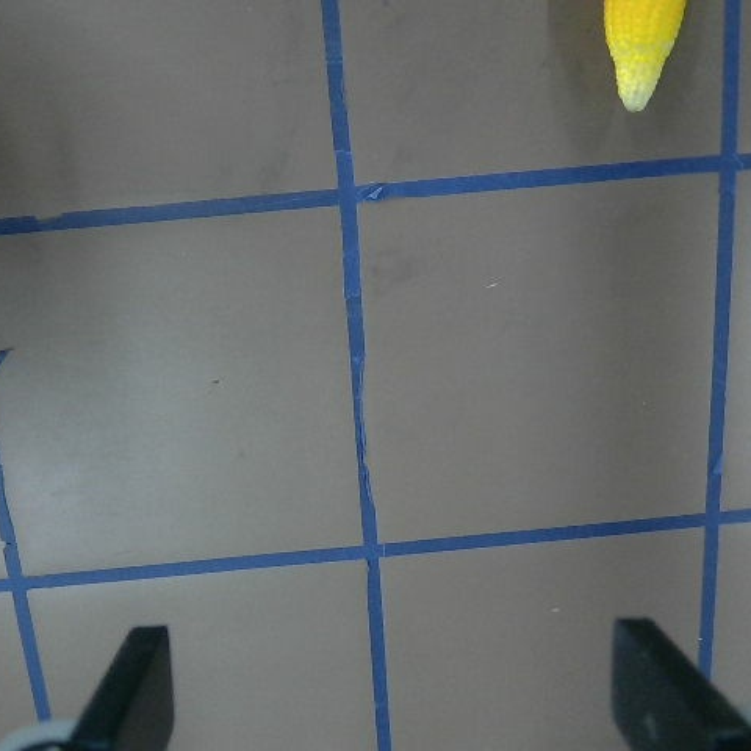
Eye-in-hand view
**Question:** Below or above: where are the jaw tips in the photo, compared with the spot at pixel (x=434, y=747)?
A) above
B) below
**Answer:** A

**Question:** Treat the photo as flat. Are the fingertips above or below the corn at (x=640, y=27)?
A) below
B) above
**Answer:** A

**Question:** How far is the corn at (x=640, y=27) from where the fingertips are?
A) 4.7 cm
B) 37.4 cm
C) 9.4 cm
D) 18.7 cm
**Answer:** B

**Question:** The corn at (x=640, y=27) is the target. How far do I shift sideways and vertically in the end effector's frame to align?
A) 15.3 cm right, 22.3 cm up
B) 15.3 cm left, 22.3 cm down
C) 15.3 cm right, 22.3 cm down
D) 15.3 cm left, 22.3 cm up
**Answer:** A

